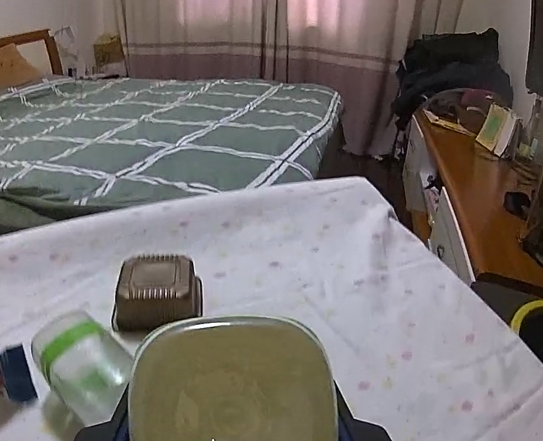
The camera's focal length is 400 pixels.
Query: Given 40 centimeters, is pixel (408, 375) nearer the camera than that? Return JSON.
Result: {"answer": true}
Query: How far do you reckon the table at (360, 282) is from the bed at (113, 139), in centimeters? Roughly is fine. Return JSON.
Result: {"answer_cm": 116}
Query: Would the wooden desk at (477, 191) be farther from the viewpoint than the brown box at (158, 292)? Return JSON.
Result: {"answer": true}
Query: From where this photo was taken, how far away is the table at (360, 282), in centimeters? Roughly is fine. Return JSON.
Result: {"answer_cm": 35}
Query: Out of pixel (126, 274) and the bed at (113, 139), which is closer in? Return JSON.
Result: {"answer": "pixel (126, 274)"}
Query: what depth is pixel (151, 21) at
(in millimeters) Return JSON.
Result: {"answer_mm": 2951}
